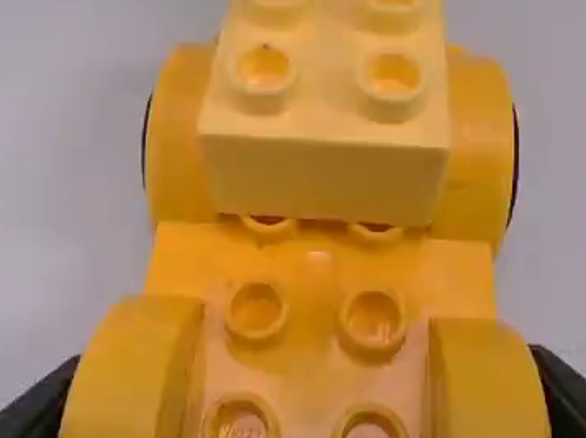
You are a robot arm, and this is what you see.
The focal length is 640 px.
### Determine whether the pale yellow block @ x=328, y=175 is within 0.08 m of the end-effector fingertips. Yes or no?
yes

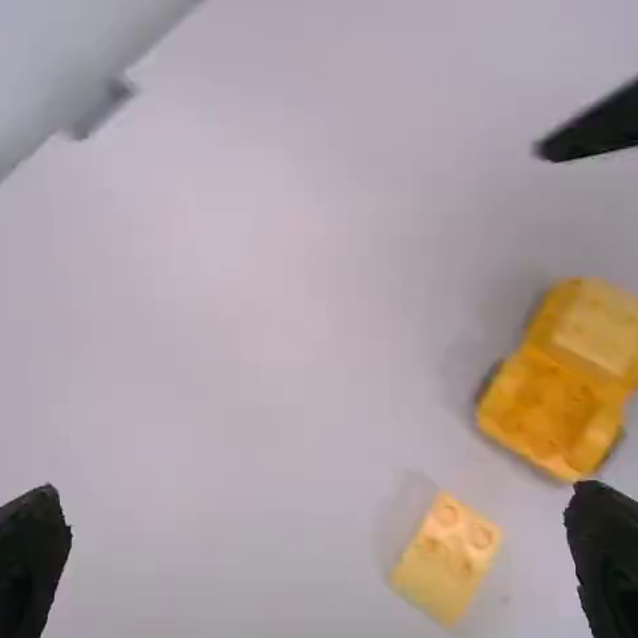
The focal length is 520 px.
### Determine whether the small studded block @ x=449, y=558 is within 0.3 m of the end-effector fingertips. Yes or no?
yes

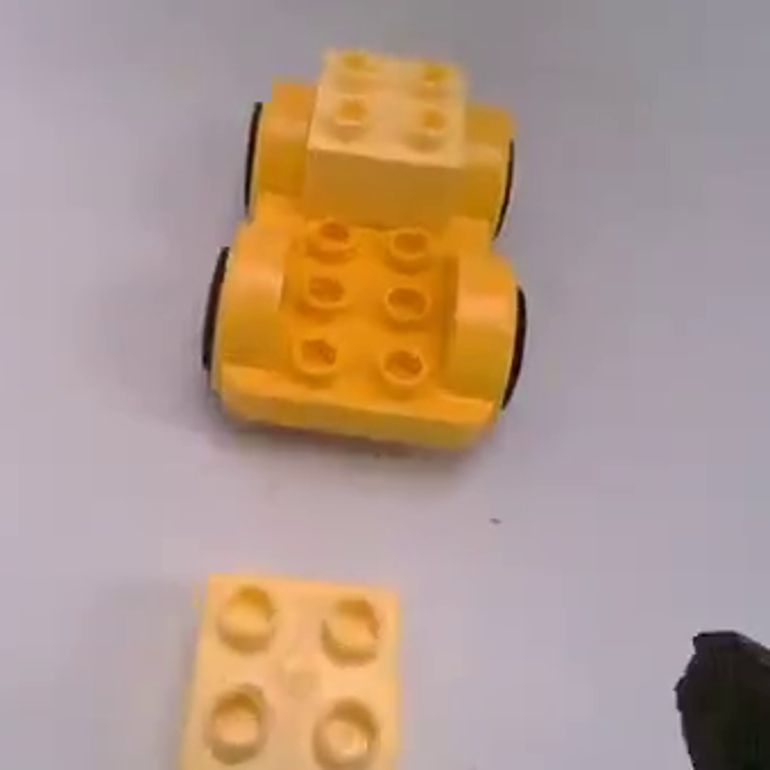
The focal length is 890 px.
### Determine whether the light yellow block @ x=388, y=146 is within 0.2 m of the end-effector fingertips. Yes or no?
yes

